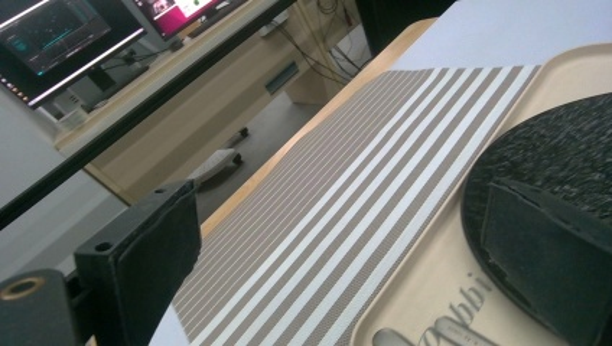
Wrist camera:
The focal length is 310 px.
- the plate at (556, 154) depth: 0.230 metres
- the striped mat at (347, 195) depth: 0.343 metres
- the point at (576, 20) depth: 0.367 metres
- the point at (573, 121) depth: 0.240 metres
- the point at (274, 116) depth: 2.223 metres
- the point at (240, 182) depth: 1.771 metres
